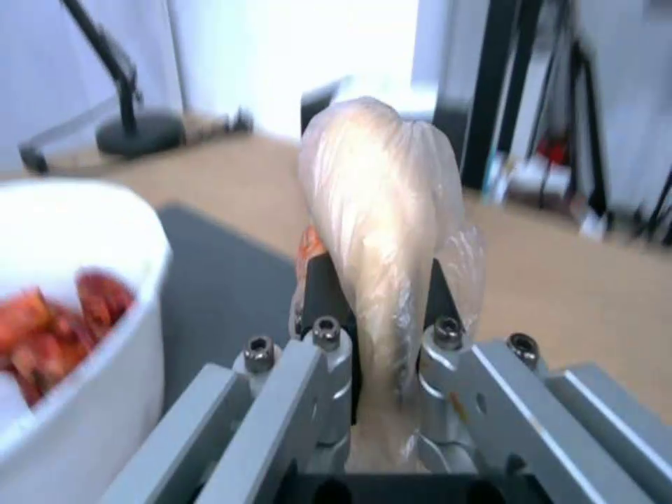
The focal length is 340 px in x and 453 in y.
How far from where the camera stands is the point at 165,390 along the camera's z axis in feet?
0.810

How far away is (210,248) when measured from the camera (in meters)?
0.373

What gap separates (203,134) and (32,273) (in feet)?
1.294

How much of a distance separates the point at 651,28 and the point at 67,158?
2668 mm

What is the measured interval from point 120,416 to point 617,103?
8.932ft

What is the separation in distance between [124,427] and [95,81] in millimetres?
771

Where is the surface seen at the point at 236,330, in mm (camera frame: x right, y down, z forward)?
(-87, 49, 290)

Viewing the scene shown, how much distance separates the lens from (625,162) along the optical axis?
6.976 ft

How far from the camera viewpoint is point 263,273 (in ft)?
1.133

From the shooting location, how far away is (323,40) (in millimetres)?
549

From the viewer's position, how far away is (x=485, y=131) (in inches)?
22.40

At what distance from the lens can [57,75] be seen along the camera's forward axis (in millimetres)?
681

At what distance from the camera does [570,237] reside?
404mm

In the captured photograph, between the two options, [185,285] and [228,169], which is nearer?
[185,285]

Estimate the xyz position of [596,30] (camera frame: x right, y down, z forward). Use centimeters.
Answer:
(153.0, -99.2, 199.1)

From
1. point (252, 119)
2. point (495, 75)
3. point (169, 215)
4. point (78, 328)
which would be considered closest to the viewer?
point (78, 328)

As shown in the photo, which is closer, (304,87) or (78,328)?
(78,328)

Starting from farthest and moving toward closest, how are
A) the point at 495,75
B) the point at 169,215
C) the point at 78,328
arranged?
the point at 495,75 → the point at 169,215 → the point at 78,328

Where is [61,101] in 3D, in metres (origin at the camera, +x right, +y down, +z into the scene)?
(-0.577, -0.237, 0.699)

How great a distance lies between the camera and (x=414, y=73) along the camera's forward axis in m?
0.530

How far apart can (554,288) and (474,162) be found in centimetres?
29.8

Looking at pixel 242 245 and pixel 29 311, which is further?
pixel 242 245

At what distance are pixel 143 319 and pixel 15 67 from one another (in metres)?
0.744
